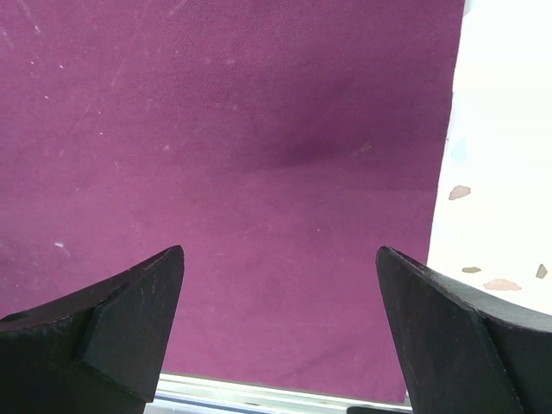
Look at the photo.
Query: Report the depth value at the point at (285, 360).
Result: 0.304 m
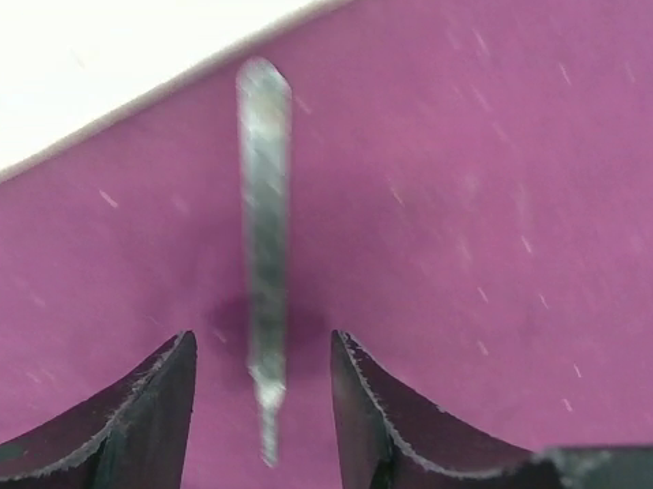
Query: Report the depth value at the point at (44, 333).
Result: 0.157 m
